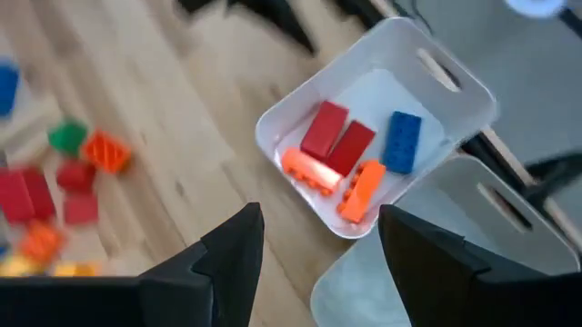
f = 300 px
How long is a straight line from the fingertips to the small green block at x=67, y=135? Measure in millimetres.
341 millimetres from the fingertips.
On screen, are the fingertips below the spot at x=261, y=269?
No.
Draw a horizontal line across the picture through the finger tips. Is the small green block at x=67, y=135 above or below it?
In the picture, the small green block at x=67, y=135 is above the finger tips.
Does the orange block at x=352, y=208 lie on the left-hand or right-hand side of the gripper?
Right.
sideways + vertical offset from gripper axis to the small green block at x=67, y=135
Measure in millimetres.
You'd move 262 millimetres to the left and 27 millimetres down.
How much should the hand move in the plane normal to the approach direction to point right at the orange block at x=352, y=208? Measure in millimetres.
To center the orange block at x=352, y=208 on the tool axis, the gripper moves 45 millimetres to the right and 89 millimetres down.
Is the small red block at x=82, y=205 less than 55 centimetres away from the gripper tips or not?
Yes
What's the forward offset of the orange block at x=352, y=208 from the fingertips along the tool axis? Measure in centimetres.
Around 17 centimetres to go.
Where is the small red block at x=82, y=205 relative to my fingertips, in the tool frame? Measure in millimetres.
In the end effector's own frame, reaching the small red block at x=82, y=205 takes a move of 241 millimetres to the left, 96 millimetres down and 185 millimetres forward.
